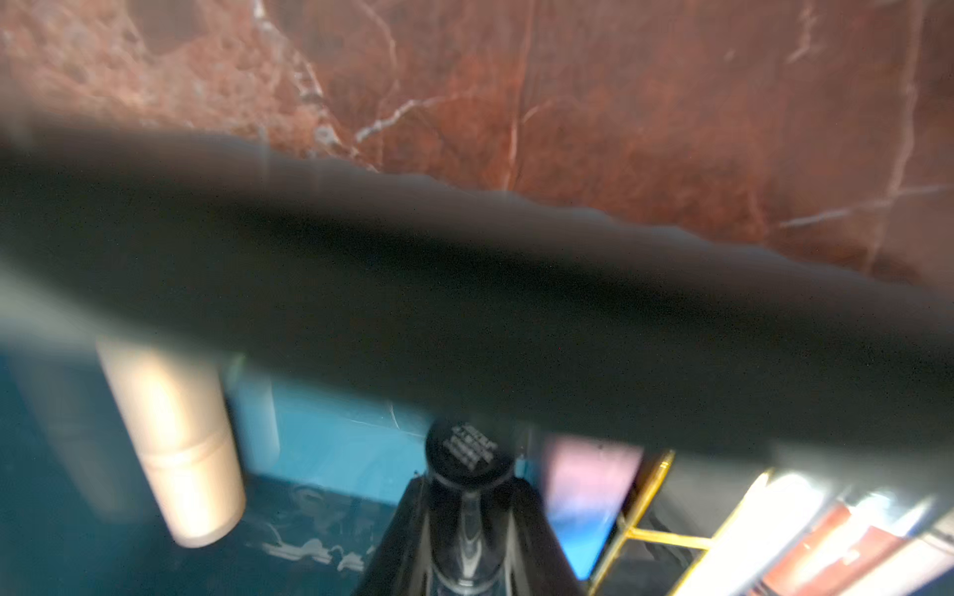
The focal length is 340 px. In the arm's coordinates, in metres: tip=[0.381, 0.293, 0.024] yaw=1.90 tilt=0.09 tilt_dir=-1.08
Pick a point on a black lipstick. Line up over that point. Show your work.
Black lipstick: at (467, 448)
Where the gripper would land: (469, 489)
Error right in the image ~ -0.001 m
Error up in the image ~ 0.026 m
Image right, in the arm's axes = (cos(yaw), sin(yaw)) = (cos(1.90), sin(1.90)) = (-0.323, 0.946)
Image up, in the arm's axes = (-sin(yaw), cos(yaw)) = (-0.946, -0.323)
Move = error right * image right + error up * image up = -0.001 * (-0.323, 0.946) + 0.026 * (-0.946, -0.323) = (-0.024, -0.009) m
Target = tip + move = (0.381, 0.293) + (-0.024, -0.009) = (0.357, 0.284) m
Distance to move = sqrt((-0.024)**2 + (-0.009)**2) = 0.026 m
Lined up before the move (within 0.02 m)? 0.026 >= 0.02, so no
